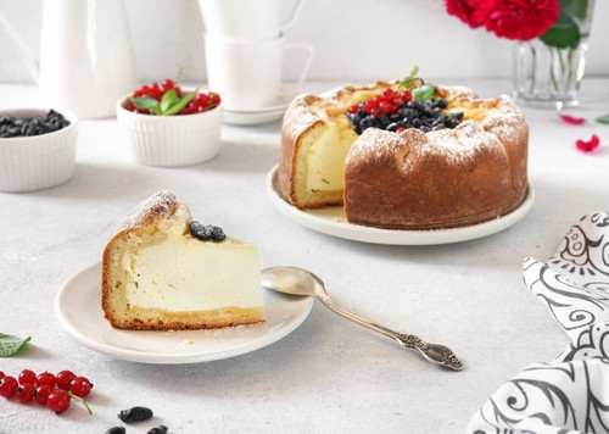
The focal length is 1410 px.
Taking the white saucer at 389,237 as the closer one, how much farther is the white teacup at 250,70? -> 0.313 m
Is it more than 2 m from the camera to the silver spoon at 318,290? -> no
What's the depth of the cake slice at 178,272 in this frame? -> 0.922 m
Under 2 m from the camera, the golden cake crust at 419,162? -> yes
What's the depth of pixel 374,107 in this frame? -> 1.136 m
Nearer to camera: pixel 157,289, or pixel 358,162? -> pixel 157,289
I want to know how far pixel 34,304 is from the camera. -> 0.983 m
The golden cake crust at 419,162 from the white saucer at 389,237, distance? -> 0.060 m
